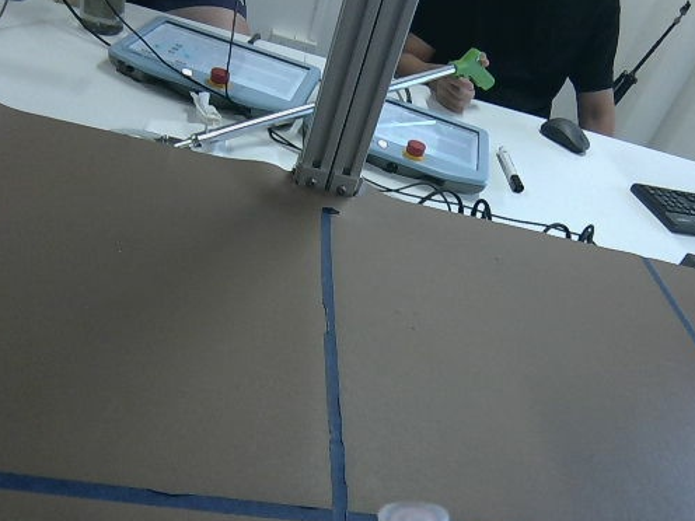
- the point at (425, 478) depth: 42.4 centimeters
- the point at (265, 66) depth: 110.5 centimeters
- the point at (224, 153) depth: 89.6 centimeters
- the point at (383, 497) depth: 40.2 centimeters
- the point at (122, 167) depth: 61.8 centimeters
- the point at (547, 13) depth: 143.4 centimeters
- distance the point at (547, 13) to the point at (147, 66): 89.6 centimeters
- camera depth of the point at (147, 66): 98.0 centimeters
